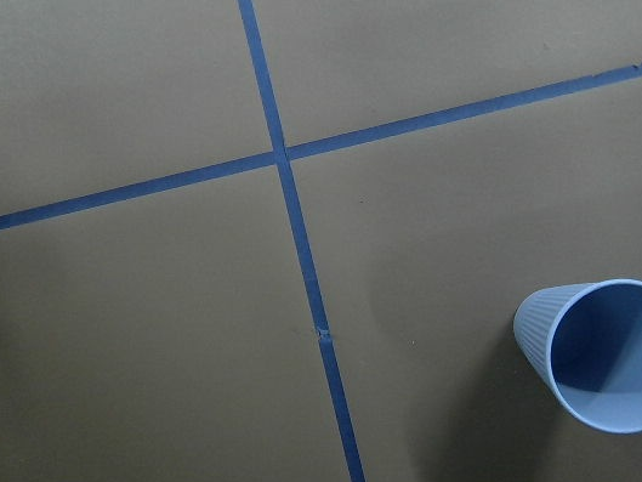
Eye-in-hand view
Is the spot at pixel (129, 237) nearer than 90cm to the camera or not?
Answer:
Yes.
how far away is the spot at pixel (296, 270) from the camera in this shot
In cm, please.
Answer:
Close to 40cm.
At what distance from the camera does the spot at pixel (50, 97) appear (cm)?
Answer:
The depth is 41cm.
